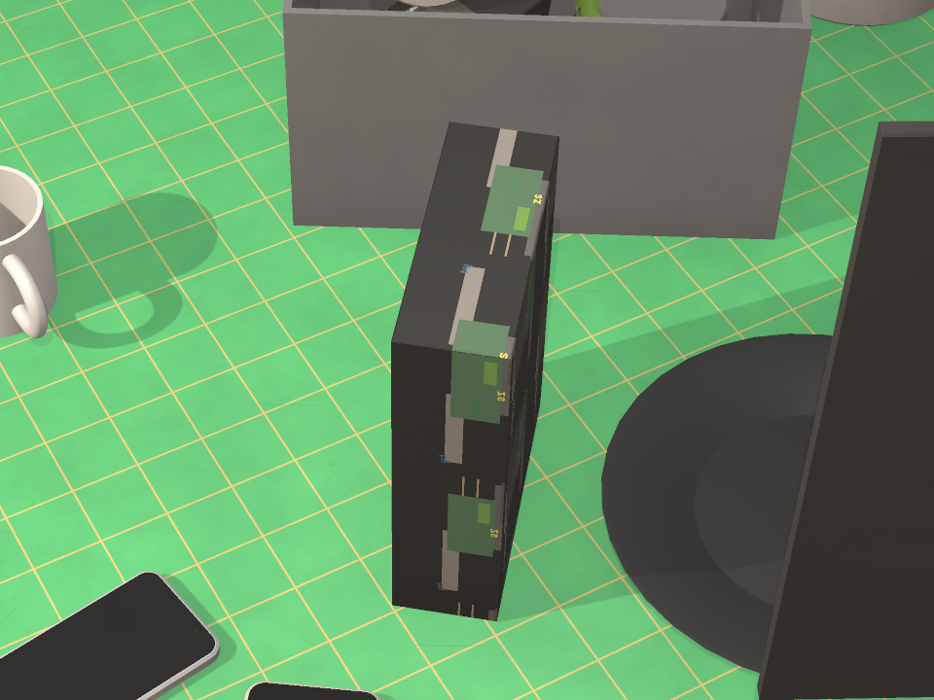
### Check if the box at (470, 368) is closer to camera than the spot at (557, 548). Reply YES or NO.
YES

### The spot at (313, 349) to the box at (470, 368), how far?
That's roughly 1.0 ft.

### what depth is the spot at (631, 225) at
I'd say 4.5 ft.

